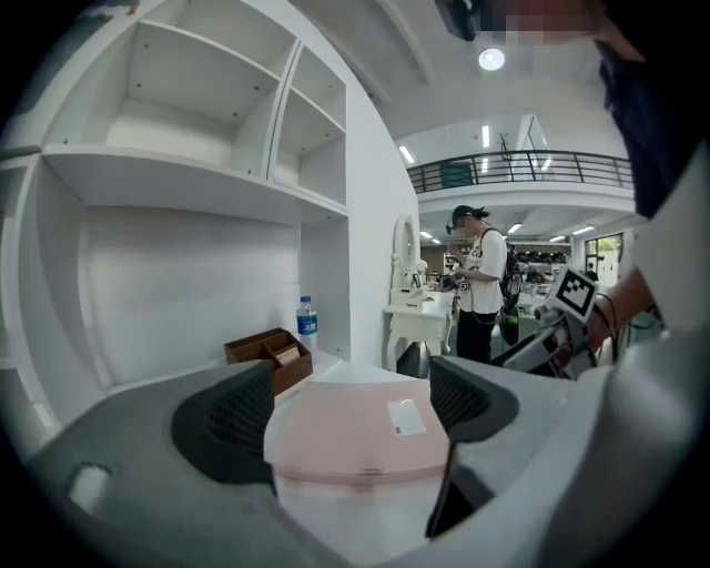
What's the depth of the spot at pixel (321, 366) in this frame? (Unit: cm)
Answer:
Somewhere near 51.2 cm.
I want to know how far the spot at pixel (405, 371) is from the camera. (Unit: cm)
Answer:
That's 160.1 cm.
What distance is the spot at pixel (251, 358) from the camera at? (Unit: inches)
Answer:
The spot at pixel (251, 358) sits about 15.9 in away.
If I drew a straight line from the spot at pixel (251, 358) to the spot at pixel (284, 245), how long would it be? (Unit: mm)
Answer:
About 415 mm, straight-line.
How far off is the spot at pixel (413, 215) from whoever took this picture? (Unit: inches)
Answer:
Approximately 81.7 in.
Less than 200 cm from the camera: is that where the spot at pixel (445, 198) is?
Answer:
No
